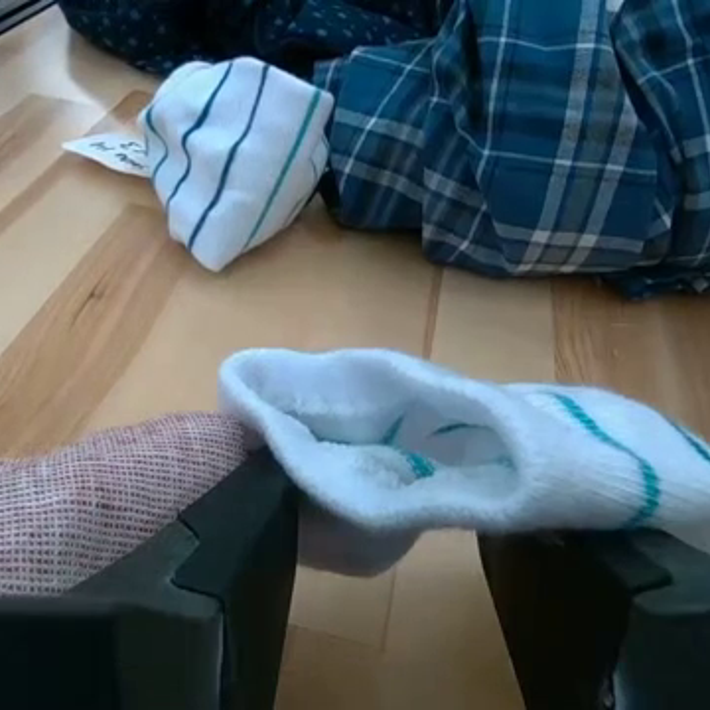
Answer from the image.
**Which side of the pink garment at (77, 511) would you tap to send it toward the middle of the picture, right or left?**
left

**Which side of the blue plaid garment at (673, 144) would you tap to send it toward the middle of the picture, right or left?**
right

**To centre the navy dotted garment at (164, 32) in the next shot, should the wrist yaw left or right?**
left

